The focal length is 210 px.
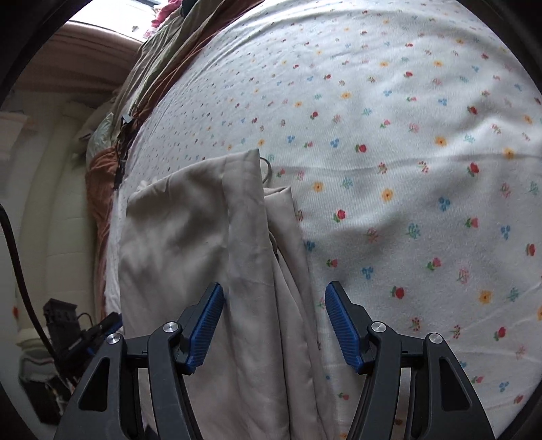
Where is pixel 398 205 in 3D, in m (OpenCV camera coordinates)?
(0.063, -0.014, 0.091)

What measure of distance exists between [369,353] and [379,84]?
0.159m

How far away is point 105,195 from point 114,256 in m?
0.473

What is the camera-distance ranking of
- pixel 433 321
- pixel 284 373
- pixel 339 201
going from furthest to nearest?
pixel 339 201
pixel 284 373
pixel 433 321

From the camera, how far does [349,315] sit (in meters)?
0.081

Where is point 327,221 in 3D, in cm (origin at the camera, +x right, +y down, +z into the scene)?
(3.1, -0.7, 11.8)

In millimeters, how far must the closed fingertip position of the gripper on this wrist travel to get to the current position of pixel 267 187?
74

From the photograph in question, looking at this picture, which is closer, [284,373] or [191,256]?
[284,373]

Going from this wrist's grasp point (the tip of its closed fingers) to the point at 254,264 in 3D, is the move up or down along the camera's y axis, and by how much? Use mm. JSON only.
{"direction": "up", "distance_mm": 20}

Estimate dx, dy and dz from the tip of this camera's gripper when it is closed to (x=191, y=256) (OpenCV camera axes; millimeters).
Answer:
(-61, -19, 16)

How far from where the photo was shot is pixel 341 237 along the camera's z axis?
0.364ft

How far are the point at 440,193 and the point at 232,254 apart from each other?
11.7 centimetres

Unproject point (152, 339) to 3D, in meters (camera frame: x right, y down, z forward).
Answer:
(-0.048, 0.042, 0.065)

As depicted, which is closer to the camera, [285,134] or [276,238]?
[276,238]

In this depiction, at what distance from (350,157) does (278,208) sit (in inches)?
2.16

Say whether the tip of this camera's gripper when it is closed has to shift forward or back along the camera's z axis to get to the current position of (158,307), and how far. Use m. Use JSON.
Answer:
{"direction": "forward", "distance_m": 0.043}

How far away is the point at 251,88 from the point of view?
200 mm

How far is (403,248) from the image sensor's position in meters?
0.087

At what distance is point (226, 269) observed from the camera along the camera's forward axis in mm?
121

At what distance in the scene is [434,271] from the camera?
0.076 meters

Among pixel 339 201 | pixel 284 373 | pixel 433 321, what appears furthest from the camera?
pixel 339 201

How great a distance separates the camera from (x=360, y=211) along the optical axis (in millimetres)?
106

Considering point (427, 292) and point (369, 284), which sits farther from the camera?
point (369, 284)

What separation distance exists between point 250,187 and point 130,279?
0.216 meters

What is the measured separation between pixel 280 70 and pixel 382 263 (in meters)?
0.210

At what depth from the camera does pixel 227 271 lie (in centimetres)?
12.1

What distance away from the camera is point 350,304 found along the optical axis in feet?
0.291
